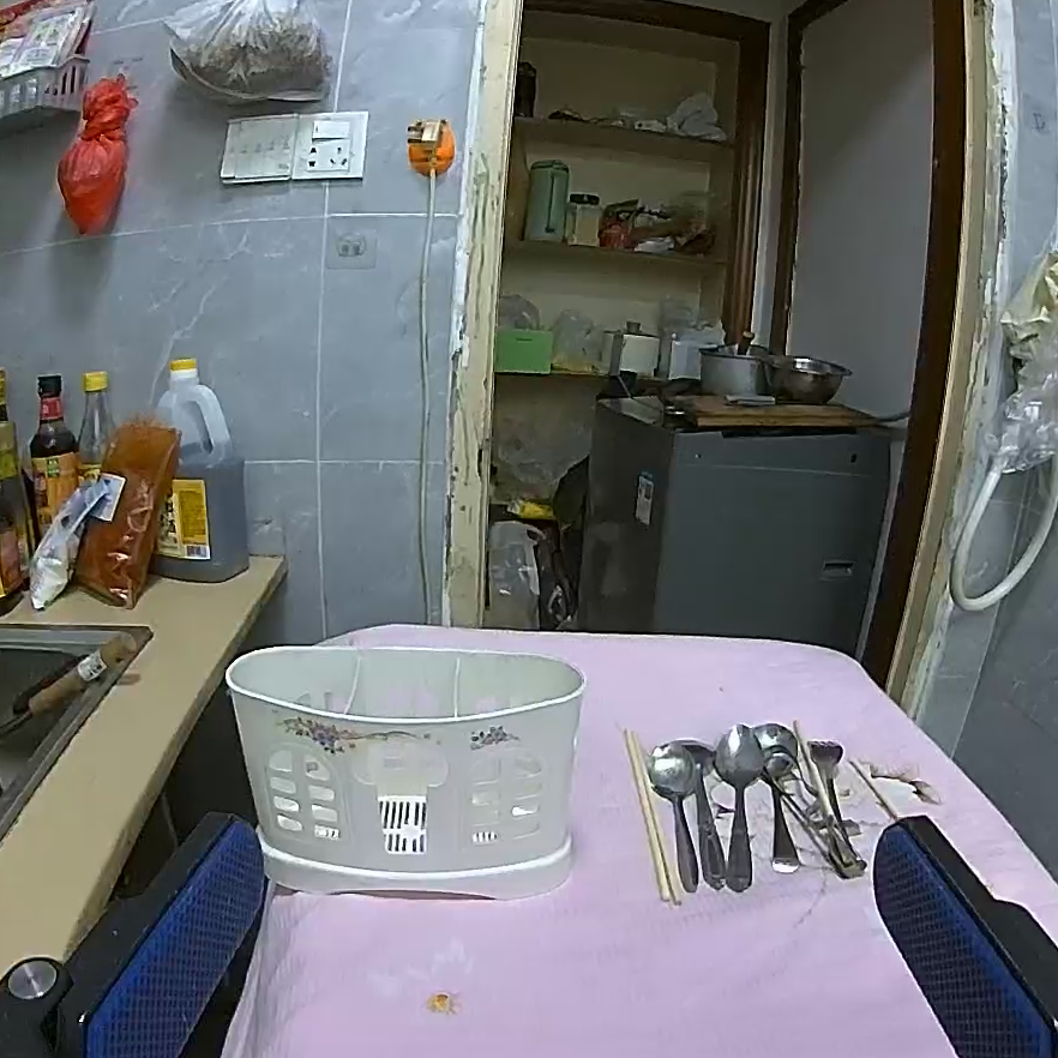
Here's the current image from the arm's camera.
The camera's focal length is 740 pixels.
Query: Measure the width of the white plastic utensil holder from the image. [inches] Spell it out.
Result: Seven inches.
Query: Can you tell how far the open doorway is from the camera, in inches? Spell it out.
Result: Eighty-three inches.
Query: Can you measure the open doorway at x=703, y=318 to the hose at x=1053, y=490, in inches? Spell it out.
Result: Fifty-eight inches.
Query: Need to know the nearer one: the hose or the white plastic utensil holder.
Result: The white plastic utensil holder.
